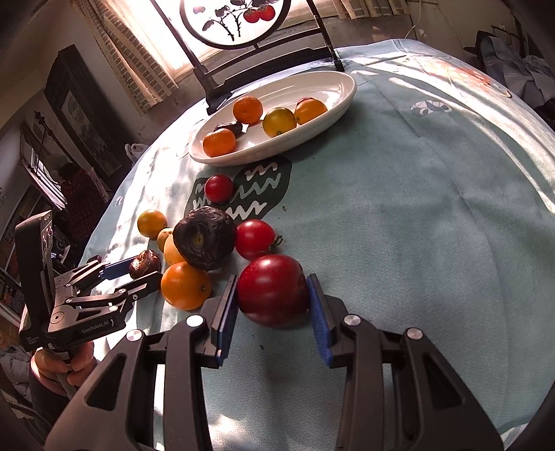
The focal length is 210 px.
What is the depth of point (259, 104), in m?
0.29
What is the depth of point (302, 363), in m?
0.10
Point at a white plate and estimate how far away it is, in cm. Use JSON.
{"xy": [334, 88], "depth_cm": 26.4}
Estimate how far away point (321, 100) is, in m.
0.27
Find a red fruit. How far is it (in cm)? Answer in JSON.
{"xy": [257, 240], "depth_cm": 14.4}
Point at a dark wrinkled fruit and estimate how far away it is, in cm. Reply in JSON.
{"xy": [205, 235], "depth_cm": 13.7}
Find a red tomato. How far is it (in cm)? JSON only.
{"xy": [272, 290], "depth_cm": 10.1}
